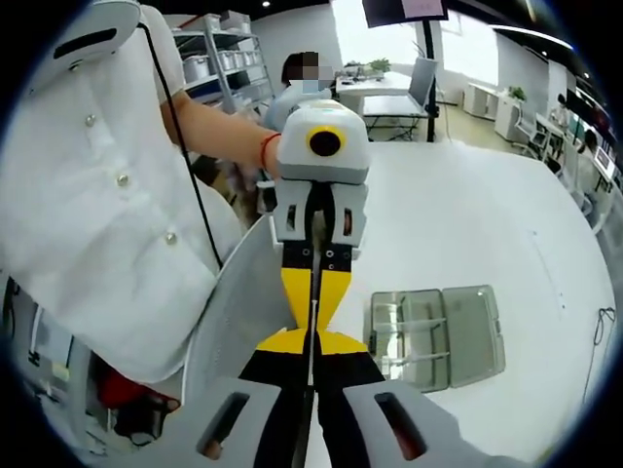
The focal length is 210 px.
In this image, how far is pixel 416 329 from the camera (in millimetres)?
280

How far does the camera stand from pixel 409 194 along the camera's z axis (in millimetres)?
484

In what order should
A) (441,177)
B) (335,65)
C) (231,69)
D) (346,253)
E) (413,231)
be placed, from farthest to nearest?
(335,65)
(231,69)
(441,177)
(413,231)
(346,253)

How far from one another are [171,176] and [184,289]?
0.410 ft

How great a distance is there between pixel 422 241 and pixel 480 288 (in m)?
0.16

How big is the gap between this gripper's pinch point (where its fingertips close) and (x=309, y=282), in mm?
34

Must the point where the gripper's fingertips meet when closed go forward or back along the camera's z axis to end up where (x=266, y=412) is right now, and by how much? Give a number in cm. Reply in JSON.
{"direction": "back", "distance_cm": 8.4}

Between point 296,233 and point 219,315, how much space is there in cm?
16.4

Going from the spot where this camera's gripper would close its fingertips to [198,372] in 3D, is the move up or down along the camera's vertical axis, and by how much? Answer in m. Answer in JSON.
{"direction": "down", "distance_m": 0.091}

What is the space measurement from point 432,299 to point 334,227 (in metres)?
0.24

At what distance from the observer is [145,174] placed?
0.15 m

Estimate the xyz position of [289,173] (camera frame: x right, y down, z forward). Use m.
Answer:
(-0.019, -0.054, 0.166)

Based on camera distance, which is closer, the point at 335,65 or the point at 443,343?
the point at 443,343

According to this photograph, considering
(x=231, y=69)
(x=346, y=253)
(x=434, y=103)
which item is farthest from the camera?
(x=231, y=69)

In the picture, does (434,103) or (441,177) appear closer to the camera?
(441,177)

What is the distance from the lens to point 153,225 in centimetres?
15.5

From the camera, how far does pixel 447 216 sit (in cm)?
41.3

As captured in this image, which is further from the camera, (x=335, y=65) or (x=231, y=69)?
(x=335, y=65)

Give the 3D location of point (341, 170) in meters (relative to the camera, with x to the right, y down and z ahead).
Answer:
(0.023, -0.054, 0.156)

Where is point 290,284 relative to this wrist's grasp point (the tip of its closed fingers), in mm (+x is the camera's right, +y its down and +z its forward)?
(-19, -31, 11)

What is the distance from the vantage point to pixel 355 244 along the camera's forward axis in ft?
0.51

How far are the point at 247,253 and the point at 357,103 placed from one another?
2203 mm

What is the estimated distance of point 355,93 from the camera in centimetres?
166.8

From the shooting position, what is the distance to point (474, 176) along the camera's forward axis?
487 mm

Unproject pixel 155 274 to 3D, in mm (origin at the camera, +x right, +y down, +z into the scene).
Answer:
(-151, 35, 154)

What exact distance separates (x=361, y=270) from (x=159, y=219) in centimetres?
33.3

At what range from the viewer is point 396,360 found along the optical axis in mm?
256
